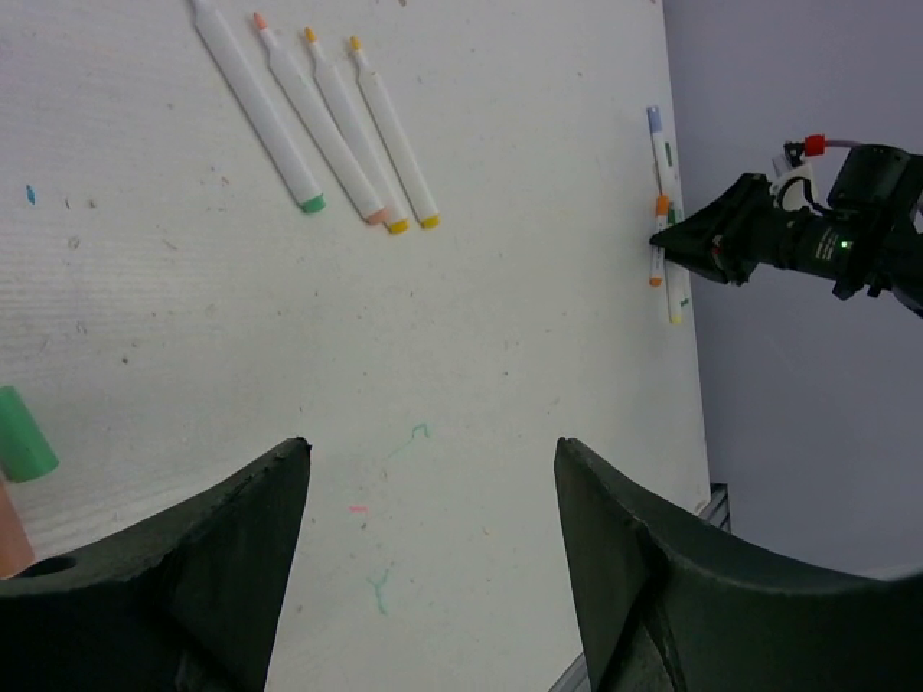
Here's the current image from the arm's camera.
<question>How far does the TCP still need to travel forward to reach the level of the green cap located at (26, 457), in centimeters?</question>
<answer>I'd say 1.3 centimeters.</answer>
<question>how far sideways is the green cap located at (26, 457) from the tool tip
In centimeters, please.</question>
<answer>13.4 centimeters left to line up with the green cap located at (26, 457).</answer>
